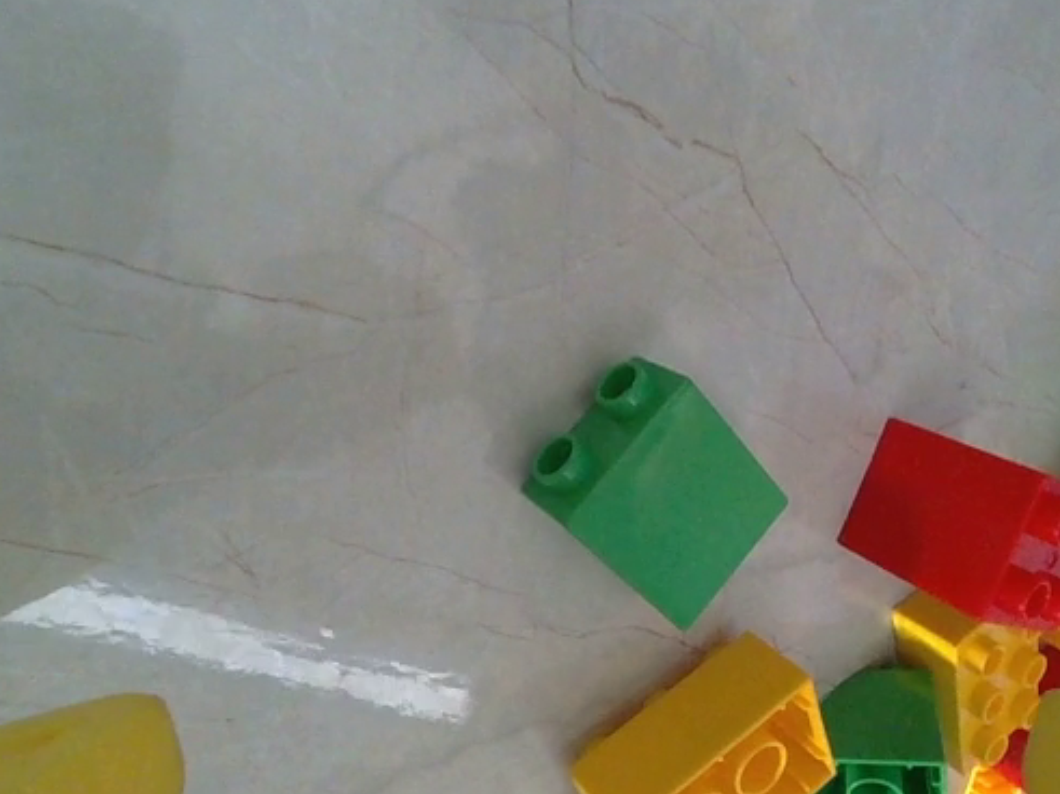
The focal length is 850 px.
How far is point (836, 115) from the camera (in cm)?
15.7
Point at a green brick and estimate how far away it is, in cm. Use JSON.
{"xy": [888, 792], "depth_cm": 20.2}
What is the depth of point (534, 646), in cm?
15.7
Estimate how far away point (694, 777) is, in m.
0.15
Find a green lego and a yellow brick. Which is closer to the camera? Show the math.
Green lego: pixel (653, 480), depth ≈ 13.9 cm
Yellow brick: pixel (704, 771), depth ≈ 16.7 cm
Compare the depths: 13.9 < 16.7
Closer to the camera: green lego
